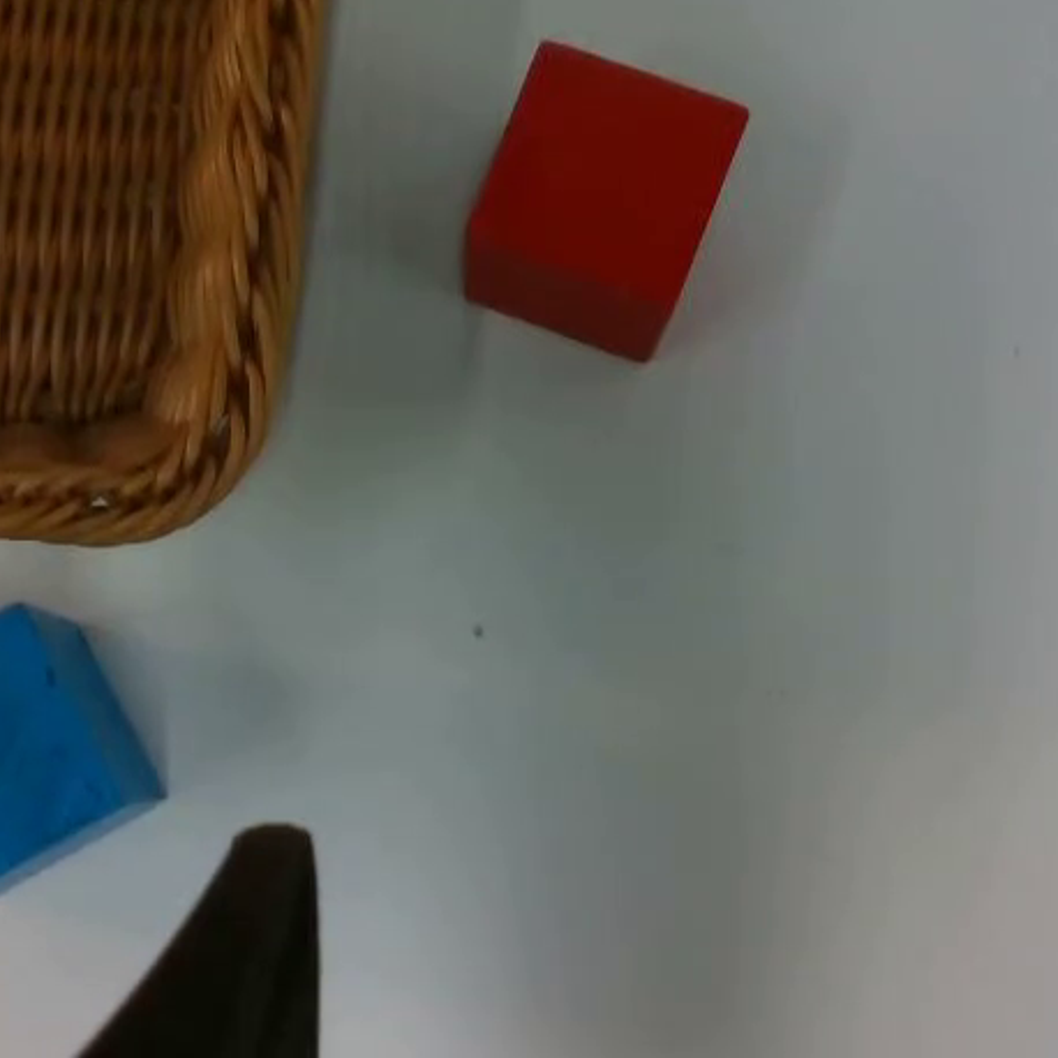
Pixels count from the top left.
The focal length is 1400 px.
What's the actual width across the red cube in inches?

1.9 inches

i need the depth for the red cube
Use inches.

12.1 inches

